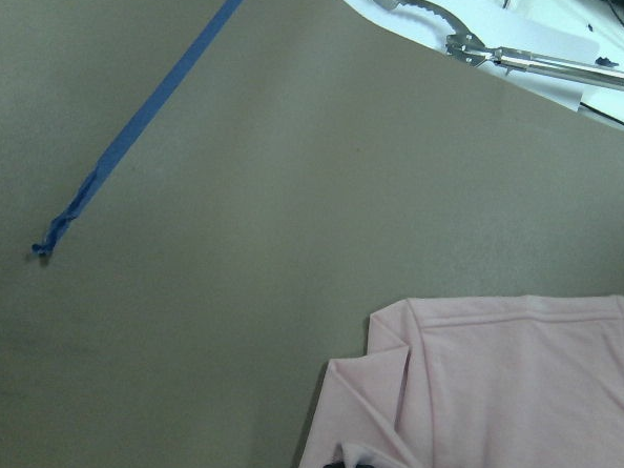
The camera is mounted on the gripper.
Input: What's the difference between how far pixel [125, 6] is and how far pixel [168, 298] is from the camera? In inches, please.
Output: 3.3
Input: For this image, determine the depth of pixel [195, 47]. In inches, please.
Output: 12.4
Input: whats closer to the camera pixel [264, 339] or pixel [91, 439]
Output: pixel [91, 439]
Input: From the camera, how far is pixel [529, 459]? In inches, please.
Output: 9.1
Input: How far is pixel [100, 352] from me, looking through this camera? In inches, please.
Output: 8.6
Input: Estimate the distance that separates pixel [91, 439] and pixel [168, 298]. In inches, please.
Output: 2.6
